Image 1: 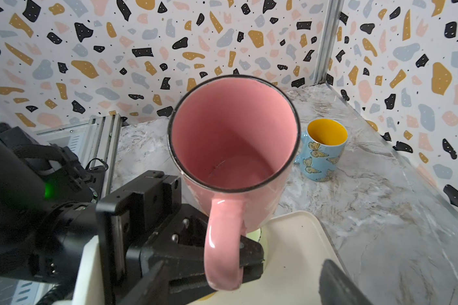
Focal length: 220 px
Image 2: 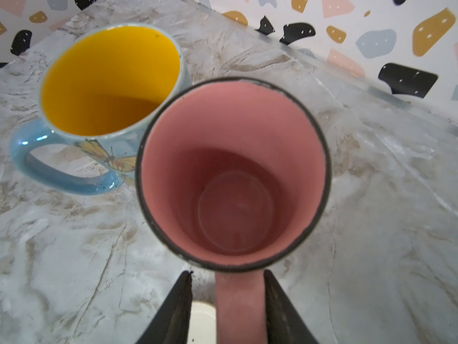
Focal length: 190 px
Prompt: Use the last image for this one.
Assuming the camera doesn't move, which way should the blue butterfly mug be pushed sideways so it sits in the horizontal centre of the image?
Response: right

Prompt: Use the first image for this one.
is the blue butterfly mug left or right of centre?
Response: right

